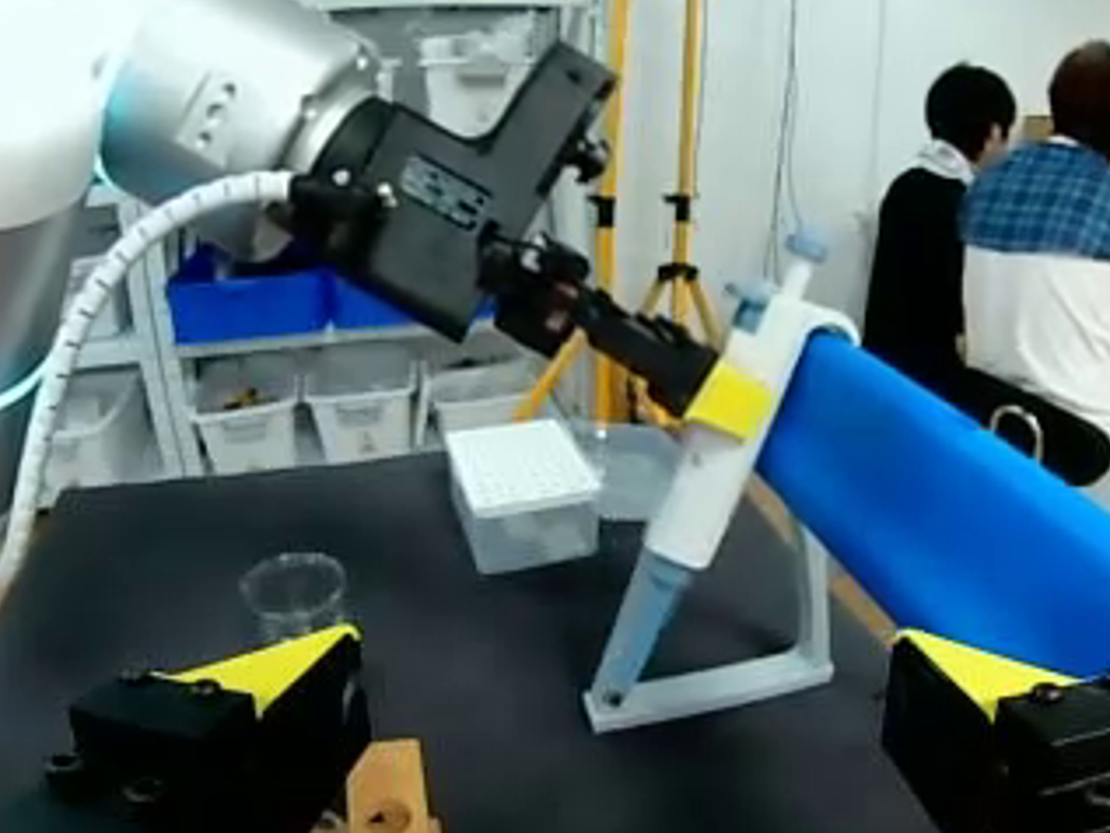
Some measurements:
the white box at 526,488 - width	108mm
